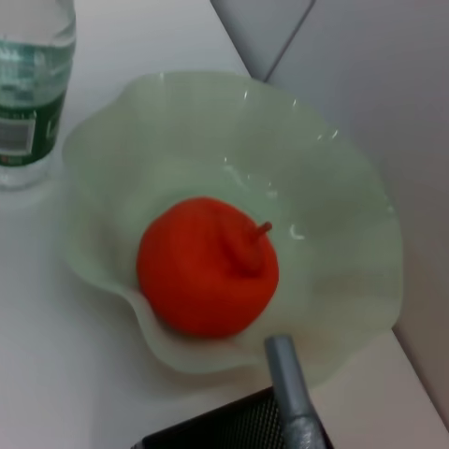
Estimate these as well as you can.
[request] What's the fruit plate's width, in millimeters? A rough figure will do.
[reply] About 201 millimeters, judging by the image.
[request] Which is nearer in depth, the fruit plate or the bottle at (13, 46)?
[reply] The bottle, by the look of it.
